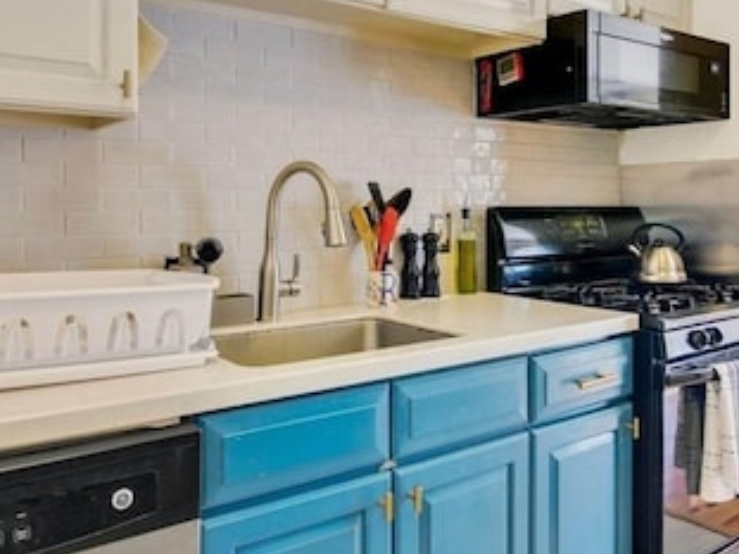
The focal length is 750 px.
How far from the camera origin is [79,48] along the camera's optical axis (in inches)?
56.5

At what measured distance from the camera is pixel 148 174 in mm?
1838

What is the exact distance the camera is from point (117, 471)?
1190mm

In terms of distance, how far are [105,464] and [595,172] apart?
2.11 m

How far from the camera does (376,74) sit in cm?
219

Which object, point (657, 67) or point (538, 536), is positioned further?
point (657, 67)

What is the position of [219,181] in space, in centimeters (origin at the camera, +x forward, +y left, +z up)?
(194, 38, 25)

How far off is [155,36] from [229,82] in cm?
30

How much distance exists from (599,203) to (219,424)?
1.92m

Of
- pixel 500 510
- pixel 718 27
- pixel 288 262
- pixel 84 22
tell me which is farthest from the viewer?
pixel 718 27

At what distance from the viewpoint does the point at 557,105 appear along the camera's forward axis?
2138mm

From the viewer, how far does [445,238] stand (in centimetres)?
238

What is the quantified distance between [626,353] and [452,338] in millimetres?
565

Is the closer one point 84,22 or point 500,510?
point 84,22

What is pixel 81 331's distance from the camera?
4.26 ft

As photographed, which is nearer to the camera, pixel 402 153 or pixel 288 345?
pixel 288 345

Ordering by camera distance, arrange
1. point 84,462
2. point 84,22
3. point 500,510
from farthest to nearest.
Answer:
point 500,510
point 84,22
point 84,462

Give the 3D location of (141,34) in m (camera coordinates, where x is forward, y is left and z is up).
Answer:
(1.67, 0.50, 0.54)

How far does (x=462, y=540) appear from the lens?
1.64 metres

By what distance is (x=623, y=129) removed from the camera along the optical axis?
9.06 feet

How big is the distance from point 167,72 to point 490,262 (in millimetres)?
1159

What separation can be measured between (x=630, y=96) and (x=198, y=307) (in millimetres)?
1443

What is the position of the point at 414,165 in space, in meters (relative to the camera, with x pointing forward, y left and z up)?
(2.30, -0.14, 0.35)
